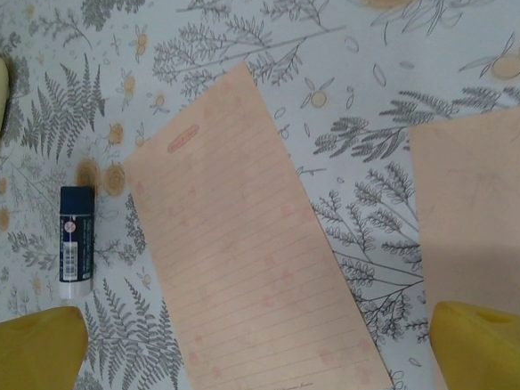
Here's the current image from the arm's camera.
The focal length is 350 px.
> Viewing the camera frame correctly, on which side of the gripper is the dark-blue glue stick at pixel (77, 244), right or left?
Left.
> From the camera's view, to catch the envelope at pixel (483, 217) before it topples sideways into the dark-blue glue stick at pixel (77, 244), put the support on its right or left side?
Left.
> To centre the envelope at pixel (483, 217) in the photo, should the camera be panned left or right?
Right.
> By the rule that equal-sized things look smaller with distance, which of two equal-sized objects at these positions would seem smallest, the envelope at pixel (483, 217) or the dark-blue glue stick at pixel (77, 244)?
The dark-blue glue stick.
